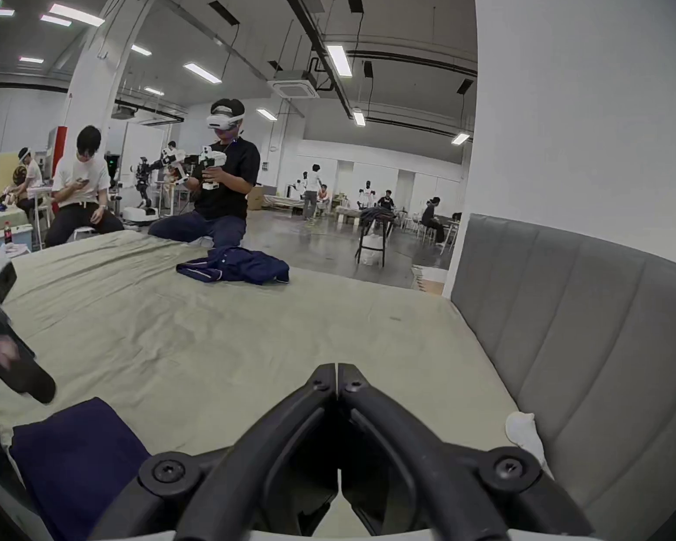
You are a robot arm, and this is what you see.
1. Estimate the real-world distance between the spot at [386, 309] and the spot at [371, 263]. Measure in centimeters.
Approximately 245 cm.
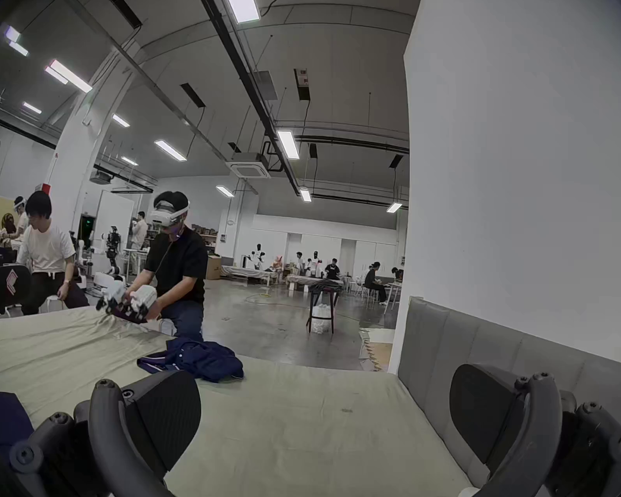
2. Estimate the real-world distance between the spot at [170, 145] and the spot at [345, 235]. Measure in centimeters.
Approximately 702 cm.
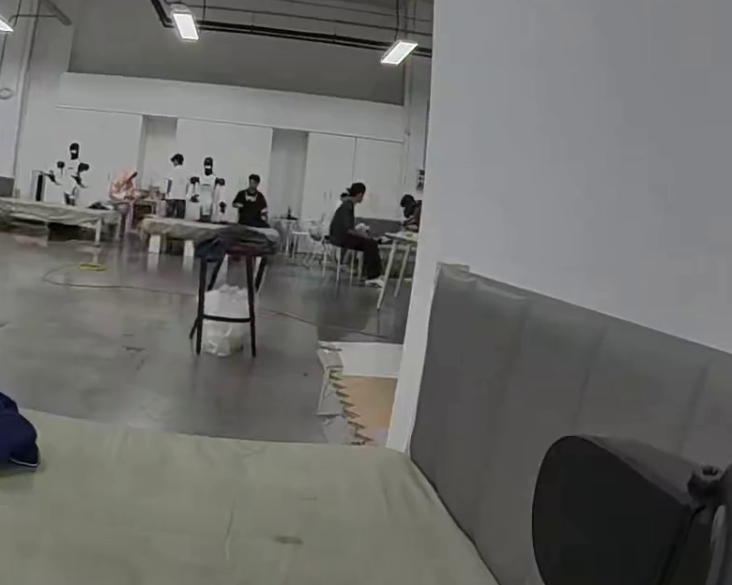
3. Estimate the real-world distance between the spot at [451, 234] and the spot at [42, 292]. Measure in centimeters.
Approximately 376 cm.
